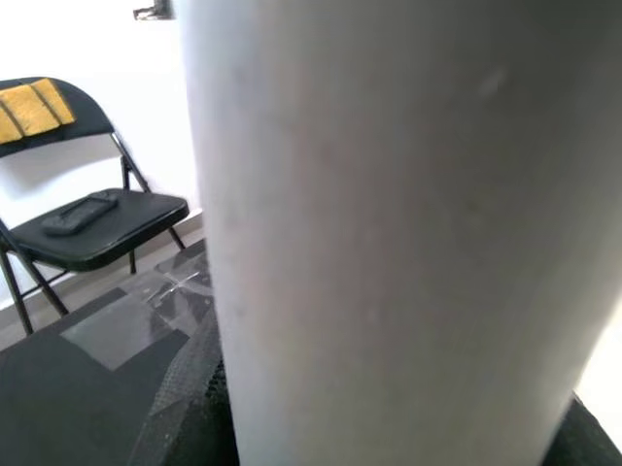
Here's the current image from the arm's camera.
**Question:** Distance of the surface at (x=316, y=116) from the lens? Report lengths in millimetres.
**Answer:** 44mm

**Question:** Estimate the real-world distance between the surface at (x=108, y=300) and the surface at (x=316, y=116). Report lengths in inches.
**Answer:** 13.0in

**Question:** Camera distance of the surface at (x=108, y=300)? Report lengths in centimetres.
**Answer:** 31.8cm

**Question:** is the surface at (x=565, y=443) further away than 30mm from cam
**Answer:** Yes

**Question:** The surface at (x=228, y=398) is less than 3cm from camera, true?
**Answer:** No

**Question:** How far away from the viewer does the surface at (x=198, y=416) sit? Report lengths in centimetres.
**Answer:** 6.0cm

